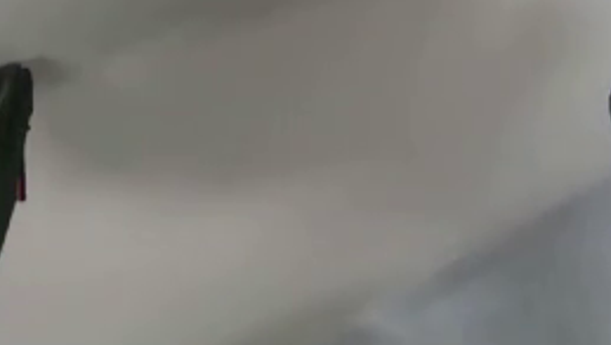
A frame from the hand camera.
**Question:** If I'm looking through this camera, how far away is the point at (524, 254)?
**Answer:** Roughly 711 millimeters from the viewpoint.

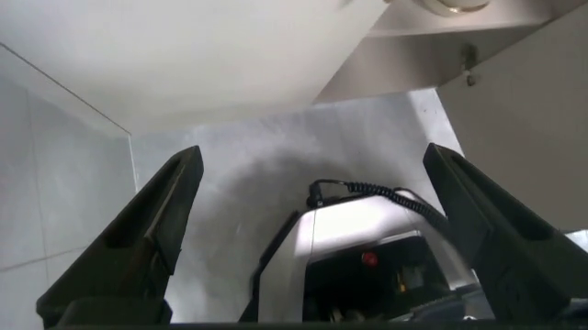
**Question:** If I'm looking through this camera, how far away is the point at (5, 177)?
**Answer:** Roughly 273 millimeters from the viewpoint.

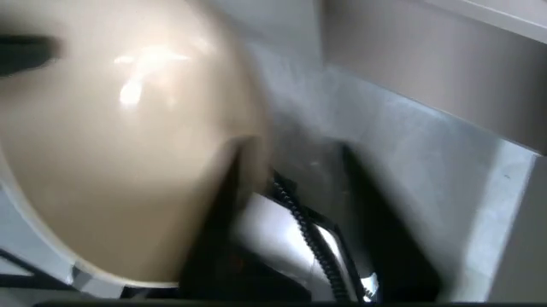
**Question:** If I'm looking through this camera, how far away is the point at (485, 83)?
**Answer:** Roughly 472 millimeters from the viewpoint.

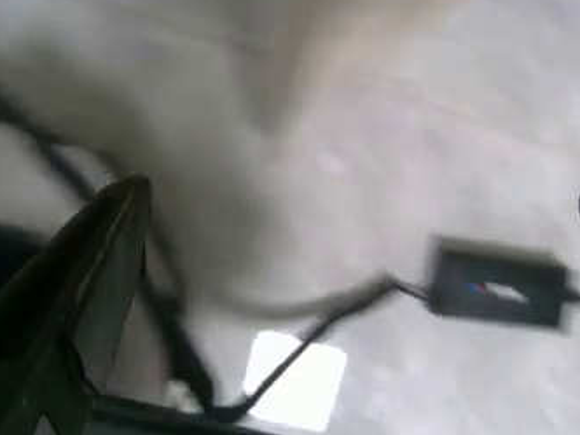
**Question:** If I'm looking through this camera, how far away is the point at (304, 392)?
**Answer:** Roughly 829 millimeters from the viewpoint.

